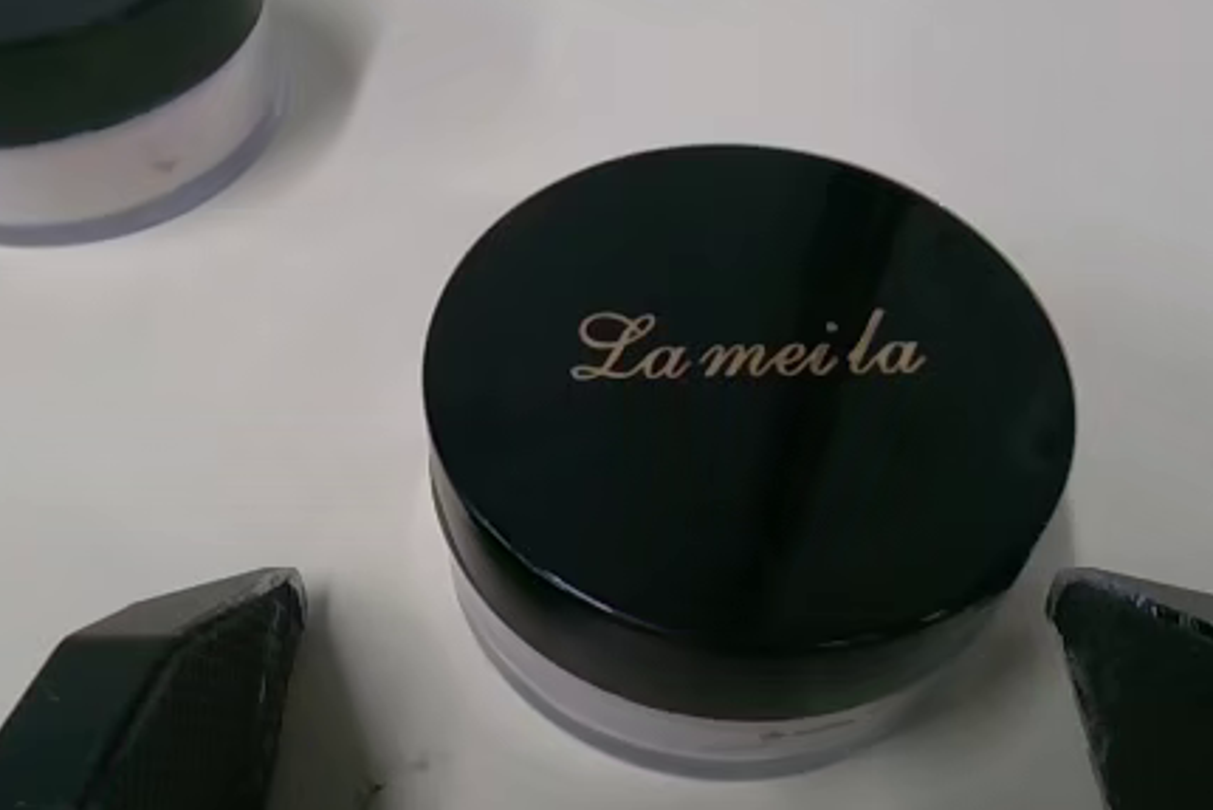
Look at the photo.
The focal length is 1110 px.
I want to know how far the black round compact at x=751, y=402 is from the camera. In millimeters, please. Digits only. 88
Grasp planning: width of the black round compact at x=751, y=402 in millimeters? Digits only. 50
